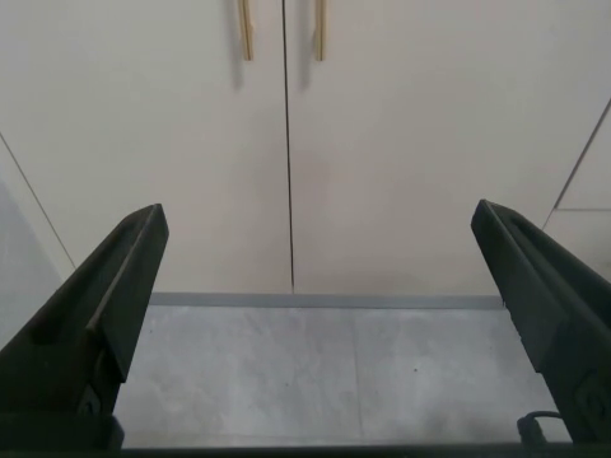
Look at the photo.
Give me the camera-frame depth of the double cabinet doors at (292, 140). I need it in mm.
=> 551 mm
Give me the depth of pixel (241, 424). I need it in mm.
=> 688 mm
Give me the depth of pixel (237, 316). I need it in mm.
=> 841 mm
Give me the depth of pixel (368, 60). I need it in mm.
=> 483 mm
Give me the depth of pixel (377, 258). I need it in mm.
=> 707 mm
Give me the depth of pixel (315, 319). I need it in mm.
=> 841 mm
